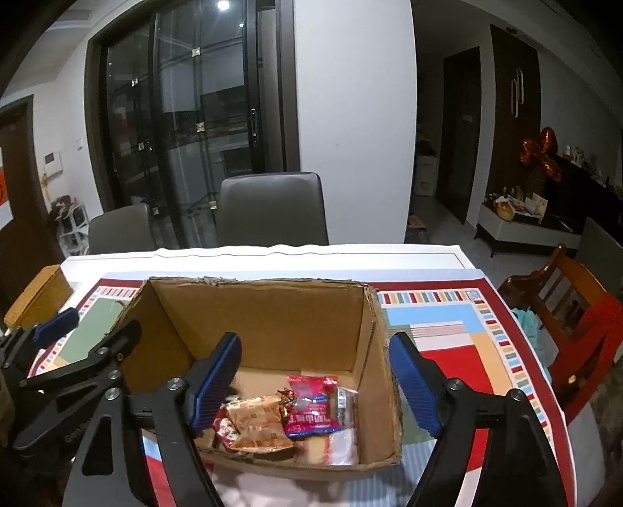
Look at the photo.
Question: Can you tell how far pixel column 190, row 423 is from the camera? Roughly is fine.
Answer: 56 millimetres

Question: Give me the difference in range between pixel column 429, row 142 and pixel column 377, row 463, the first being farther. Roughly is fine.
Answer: 2729 millimetres

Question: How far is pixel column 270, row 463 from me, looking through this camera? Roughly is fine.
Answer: 86 millimetres

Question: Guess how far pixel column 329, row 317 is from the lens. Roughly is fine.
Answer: 223 millimetres

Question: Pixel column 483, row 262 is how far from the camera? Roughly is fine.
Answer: 1721 millimetres

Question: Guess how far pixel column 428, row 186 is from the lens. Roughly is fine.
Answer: 3009 millimetres

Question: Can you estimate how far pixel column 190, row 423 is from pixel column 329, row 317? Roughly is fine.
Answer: 175 millimetres

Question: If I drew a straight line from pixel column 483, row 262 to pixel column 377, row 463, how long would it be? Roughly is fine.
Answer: 2183 millimetres

